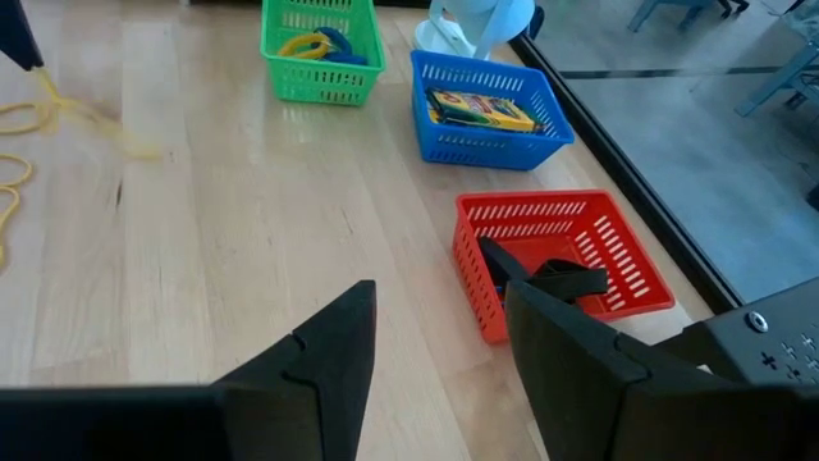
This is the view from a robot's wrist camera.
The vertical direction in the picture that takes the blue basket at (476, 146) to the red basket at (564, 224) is down.
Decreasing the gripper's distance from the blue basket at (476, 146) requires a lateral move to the right.
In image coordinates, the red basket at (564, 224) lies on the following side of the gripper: right.
